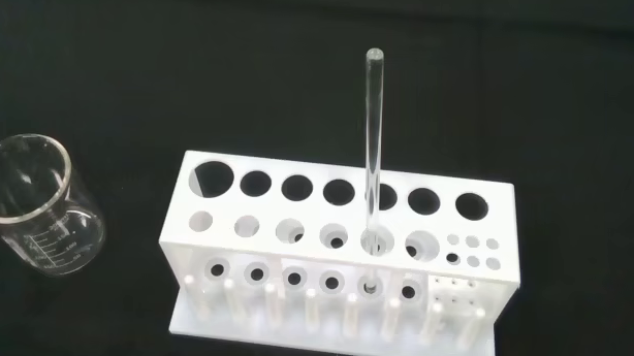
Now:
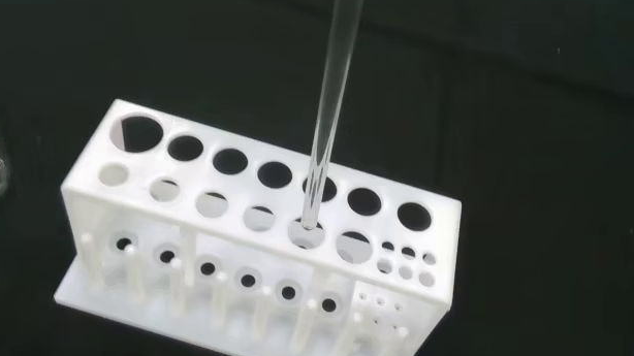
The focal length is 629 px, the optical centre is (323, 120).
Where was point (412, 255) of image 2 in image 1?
[476, 243]
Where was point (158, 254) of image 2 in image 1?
[249, 273]
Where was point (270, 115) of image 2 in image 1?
[319, 123]
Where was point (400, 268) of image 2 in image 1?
[467, 257]
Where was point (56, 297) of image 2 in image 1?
[170, 329]
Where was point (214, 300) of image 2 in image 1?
[307, 311]
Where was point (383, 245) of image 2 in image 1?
[448, 238]
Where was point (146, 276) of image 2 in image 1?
[242, 296]
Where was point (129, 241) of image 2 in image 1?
[222, 268]
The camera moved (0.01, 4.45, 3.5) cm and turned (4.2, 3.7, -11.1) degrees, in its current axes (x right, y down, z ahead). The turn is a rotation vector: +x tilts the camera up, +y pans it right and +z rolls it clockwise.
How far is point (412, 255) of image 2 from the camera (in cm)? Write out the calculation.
Same point in image 1: (476, 243)
Lens distortion: small
Corrected for the turn = (476, 243) rotated by (-4.2, -3.7, 11.1) degrees = (405, 313)
Parallax in y = 313 - 255 = 58 px
Pixels from centre = 313 - 120 = 193 px
Depth = (focal length * move down - pixels from centre * move ahead) / parallax = (629 * 4.45 - 193 * 3.5) / 58 = (2799.05 - 675.5) / 58 = 2123.55 / 58 = 36.6 cm
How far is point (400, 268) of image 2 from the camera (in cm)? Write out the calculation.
Same point in image 1: (467, 257)
Lens distortion: small
Corrected for the turn = (467, 257) rotated by (-4.2, -3.7, 11.1) degrees = (394, 326)
Parallax in y = 326 - 268 = 58 px
Pixels from centre = 326 - 120 = 206 px
Depth = (focal length * move down - pixels from centre * move ahead) / parallax = (629 * 4.45 - 206 * 3.5) / 58 = (2799.05 - 721) / 58 = 2078.05 / 58 = 35.8 cm
